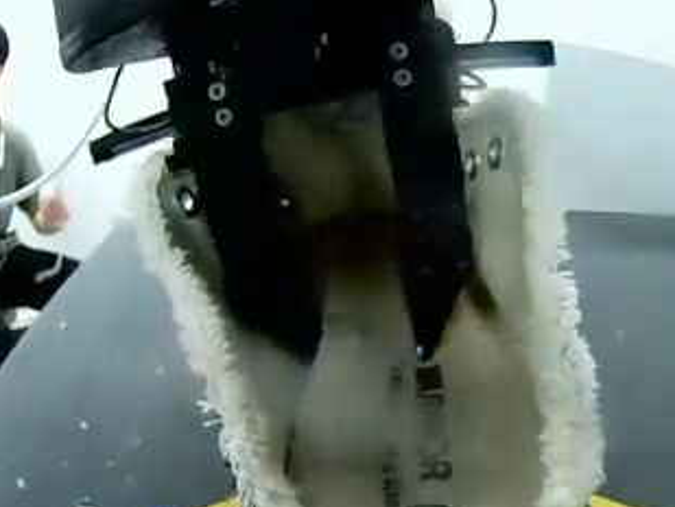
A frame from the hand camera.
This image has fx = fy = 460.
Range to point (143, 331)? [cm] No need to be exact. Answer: 22 centimetres
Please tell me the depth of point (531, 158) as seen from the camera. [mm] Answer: 102 millimetres
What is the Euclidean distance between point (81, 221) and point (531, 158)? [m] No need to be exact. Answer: 1.80 metres
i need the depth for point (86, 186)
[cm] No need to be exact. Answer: 153 centimetres
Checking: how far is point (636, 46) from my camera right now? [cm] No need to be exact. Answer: 135 centimetres
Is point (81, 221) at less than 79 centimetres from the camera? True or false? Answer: false
